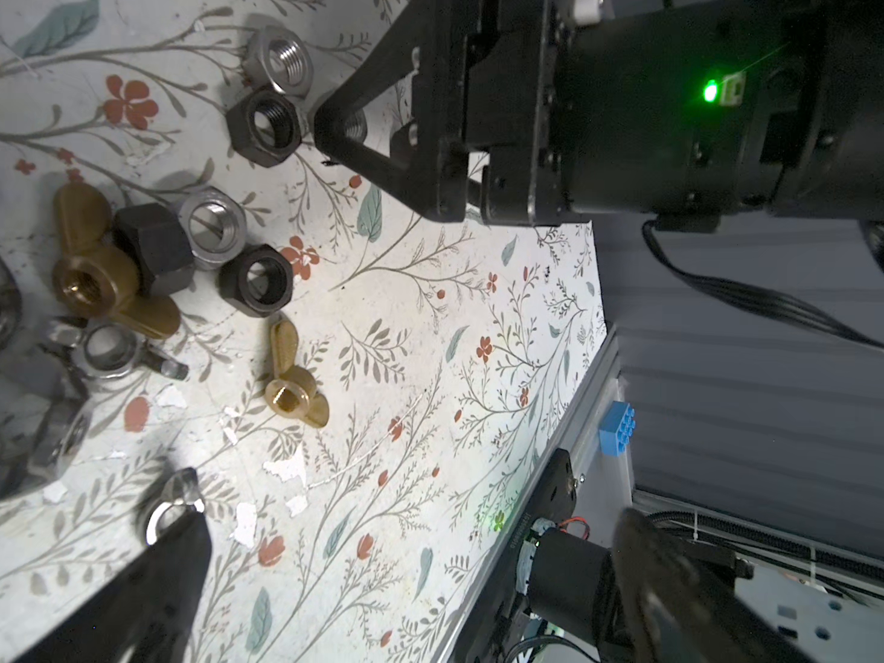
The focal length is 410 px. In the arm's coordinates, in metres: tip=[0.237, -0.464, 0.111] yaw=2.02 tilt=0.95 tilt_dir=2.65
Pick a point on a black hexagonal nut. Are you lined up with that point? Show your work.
Black hexagonal nut: pixel (151, 236)
Going straight down, the gripper lands at: (222, 450)
Gap right in the image ≈ -0.033 m
Gap up in the image ≈ 0.069 m
Image right, in the arm's axes = (cos(yaw), sin(yaw)) = (cos(2.02), sin(2.02)) = (-0.434, 0.901)
Image up, in the arm's axes = (-sin(yaw), cos(yaw)) = (-0.901, -0.434)
Move = gap right × image right + gap up × image up = -0.033 × (-0.434, 0.901) + 0.069 × (-0.901, -0.434) = (-0.048, -0.060) m
New position = tip + move = (0.237, -0.464) + (-0.048, -0.060) = (0.189, -0.524) m
Distance to move = √((-0.048)² + (-0.060)²) = 0.077 m
Lined up (within 0.02 m)? 0.077 ≥ 0.02, so no
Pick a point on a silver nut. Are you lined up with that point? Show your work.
Silver nut: pixel (279, 67)
Going straight down, the gripper lands at: (222, 450)
Gap right in the image ≈ 0.014 m
Gap up in the image ≈ 0.140 m
Image right, in the arm's axes = (cos(yaw), sin(yaw)) = (cos(2.02), sin(2.02)) = (-0.434, 0.901)
Image up, in the arm's axes = (-sin(yaw), cos(yaw)) = (-0.901, -0.434)
Move = gap right × image right + gap up × image up = 0.014 × (-0.434, 0.901) + 0.140 × (-0.901, -0.434) = (-0.132, -0.048) m
New position = tip + move = (0.237, -0.464) + (-0.132, -0.048) = (0.105, -0.512) m
Distance to move = √((-0.132)² + (-0.048)²) = 0.140 m
Lined up (within 0.02 m)? 0.140 ≥ 0.02, so no
